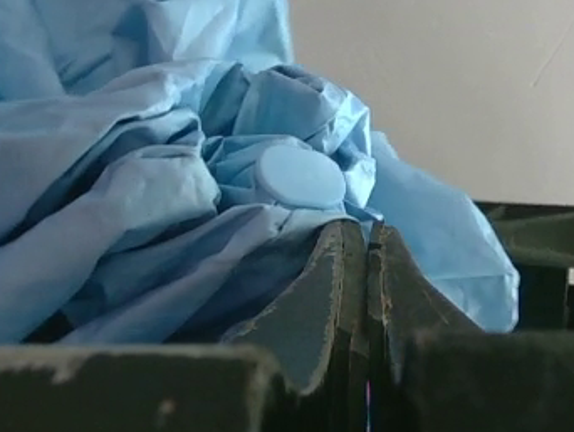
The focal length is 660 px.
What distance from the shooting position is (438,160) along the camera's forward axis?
2.591ft

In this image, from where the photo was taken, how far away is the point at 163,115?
0.158 m

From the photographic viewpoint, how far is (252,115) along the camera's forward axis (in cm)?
17.6

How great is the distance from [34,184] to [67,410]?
0.407ft

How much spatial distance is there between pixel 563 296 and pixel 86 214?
0.182 metres

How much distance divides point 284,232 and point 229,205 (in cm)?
1.8

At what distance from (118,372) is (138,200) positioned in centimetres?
11.3

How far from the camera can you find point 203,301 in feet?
0.481

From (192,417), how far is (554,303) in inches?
9.46

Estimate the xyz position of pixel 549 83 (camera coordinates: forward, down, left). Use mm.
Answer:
(704, -149, -297)

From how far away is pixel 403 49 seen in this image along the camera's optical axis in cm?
74.8

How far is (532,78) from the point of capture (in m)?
0.709

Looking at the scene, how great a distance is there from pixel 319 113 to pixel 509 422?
14.5 cm

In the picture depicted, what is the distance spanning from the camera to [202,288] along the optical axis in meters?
0.145

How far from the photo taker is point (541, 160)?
745mm

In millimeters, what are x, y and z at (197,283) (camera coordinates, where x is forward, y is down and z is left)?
(145, 14, 18)

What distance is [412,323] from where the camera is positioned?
0.084m

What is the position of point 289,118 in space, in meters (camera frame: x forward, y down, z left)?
(0.173, -0.026, -0.001)
